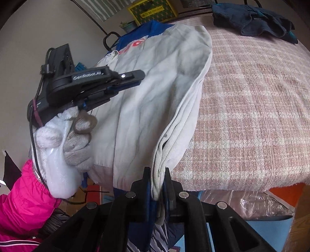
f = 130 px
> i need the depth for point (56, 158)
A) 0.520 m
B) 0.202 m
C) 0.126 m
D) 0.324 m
C)
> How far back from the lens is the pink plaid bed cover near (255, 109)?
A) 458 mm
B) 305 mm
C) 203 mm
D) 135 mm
D)
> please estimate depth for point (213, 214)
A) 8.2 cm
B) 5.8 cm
B)
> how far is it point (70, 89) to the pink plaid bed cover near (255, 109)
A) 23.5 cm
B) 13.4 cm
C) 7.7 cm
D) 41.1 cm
A)
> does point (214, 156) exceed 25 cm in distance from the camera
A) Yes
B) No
B)
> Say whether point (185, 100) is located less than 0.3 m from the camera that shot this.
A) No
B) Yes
B)
